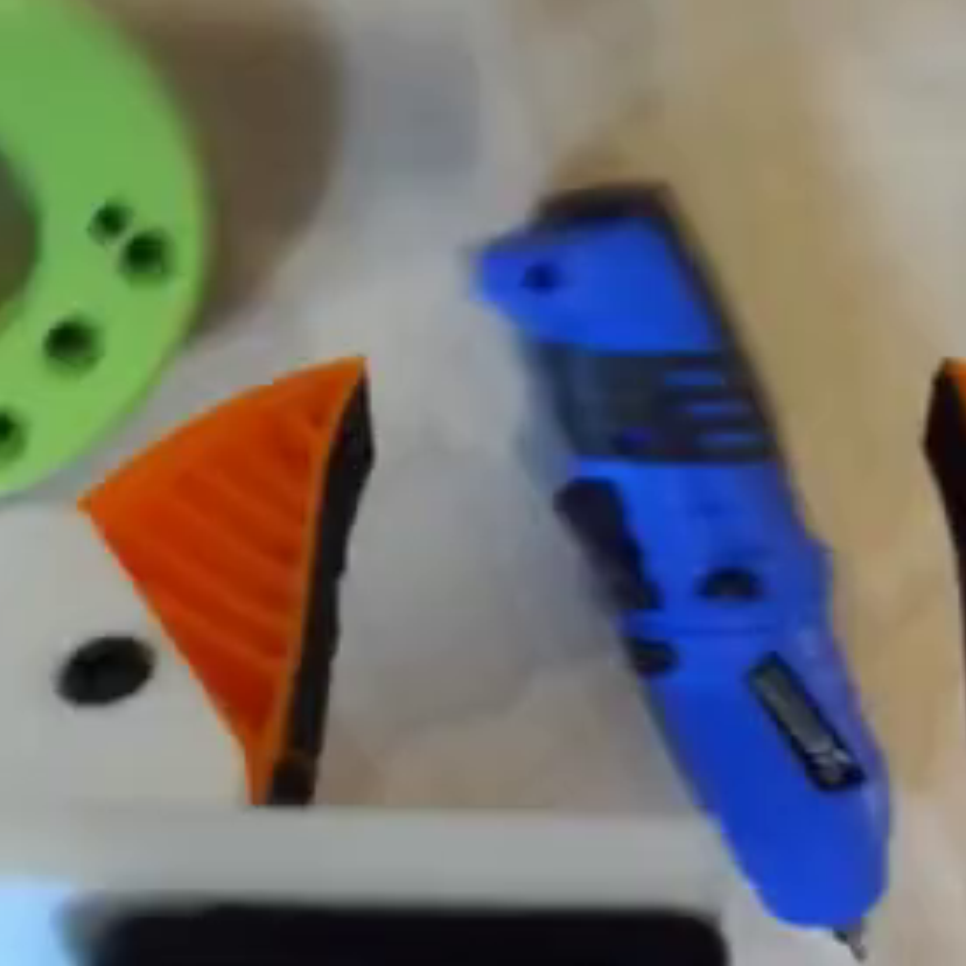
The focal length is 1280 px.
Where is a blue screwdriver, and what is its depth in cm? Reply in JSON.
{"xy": [673, 565], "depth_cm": 27.8}
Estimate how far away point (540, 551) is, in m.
0.30
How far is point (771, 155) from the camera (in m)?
0.31
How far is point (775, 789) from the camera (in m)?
0.30
